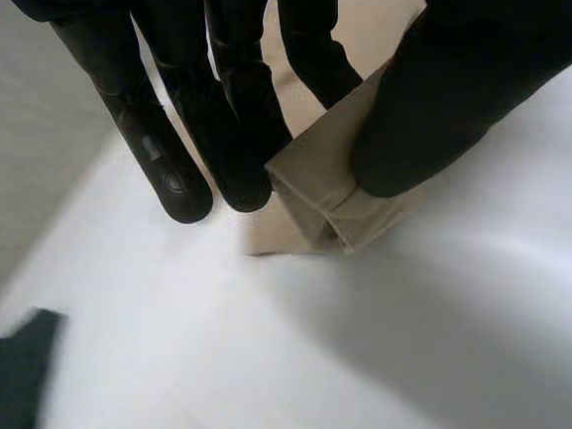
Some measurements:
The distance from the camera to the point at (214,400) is 26.0 centimetres.
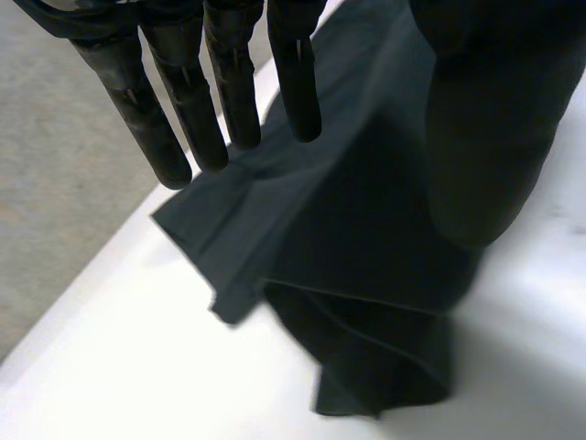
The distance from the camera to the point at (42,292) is 64.9 centimetres.
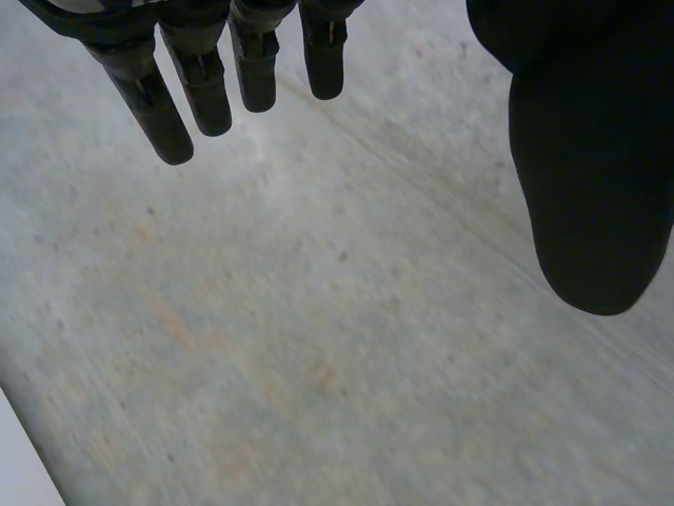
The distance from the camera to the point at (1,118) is 69.5 centimetres.
